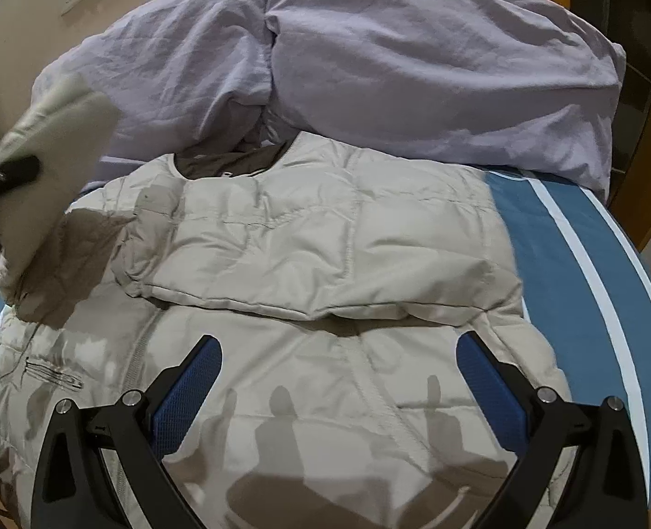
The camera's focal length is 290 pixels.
Question: Which sits closer to the camera, the point at (497, 403) or the point at (481, 467), in this frame? Tell me briefly.
Answer: The point at (497, 403) sits closer.

Question: camera to the point at (513, 94) longer than camera to the point at (396, 356)? Answer yes or no.
Answer: Yes

Question: camera to the point at (252, 159) distance pls
Tell me briefly.
Answer: Close to 34.0 centimetres.

Question: How far into the scene is the point at (503, 212), counting from the camera? Tell me briefly.
Answer: About 27.7 centimetres from the camera.

Question: Let me know the depth of the point at (569, 152). Tell me briefly.
Answer: The camera is 29.7 centimetres from the point at (569, 152).

